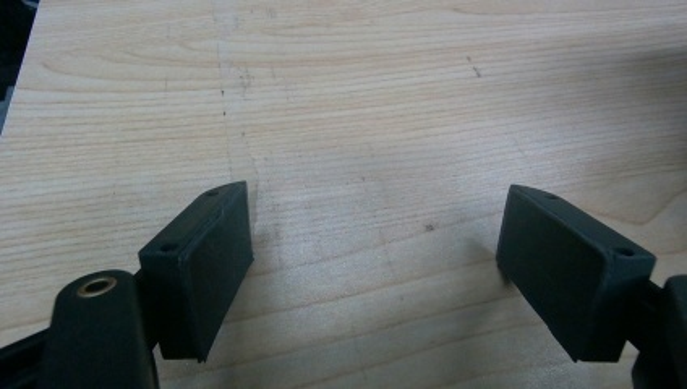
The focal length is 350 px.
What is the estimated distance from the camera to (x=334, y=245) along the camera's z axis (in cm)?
10.9

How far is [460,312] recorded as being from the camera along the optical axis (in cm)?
10.0

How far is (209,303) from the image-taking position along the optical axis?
71 mm

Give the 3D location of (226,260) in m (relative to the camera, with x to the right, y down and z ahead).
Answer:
(-0.026, 0.015, 0.079)

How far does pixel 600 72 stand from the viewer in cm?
14.3

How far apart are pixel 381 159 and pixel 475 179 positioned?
0.107 ft

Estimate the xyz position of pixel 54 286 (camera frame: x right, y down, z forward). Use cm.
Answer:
(-8.5, 2.7, 10.3)

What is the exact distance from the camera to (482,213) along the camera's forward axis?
0.374 feet

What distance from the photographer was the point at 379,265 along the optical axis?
0.106 metres

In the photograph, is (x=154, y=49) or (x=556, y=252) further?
(x=154, y=49)

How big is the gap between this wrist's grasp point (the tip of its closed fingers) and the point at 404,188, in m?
0.015

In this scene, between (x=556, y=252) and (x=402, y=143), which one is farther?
(x=402, y=143)

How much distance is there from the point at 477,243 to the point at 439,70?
2.92 inches

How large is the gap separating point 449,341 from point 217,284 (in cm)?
6.4

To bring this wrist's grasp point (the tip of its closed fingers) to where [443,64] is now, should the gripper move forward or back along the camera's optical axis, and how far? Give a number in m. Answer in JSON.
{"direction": "forward", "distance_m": 0.031}

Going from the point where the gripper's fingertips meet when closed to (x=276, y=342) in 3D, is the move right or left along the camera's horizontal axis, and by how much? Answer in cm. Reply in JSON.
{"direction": "left", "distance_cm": 2.8}

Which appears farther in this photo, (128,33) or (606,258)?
(128,33)

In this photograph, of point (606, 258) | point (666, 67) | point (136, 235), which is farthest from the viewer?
point (666, 67)

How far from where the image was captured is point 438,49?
5.84 inches

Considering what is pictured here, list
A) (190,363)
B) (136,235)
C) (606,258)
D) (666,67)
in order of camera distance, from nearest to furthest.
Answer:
(606,258)
(190,363)
(136,235)
(666,67)

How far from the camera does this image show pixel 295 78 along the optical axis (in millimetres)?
140

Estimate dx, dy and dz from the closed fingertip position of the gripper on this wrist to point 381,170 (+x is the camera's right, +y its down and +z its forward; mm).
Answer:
(3, -16, 8)

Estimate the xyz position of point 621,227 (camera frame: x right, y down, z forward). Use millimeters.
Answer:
(89, 11, 112)

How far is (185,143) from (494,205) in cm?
10.9

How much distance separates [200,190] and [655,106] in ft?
0.565

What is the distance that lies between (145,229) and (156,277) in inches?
2.25

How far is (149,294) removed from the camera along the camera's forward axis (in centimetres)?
6.4
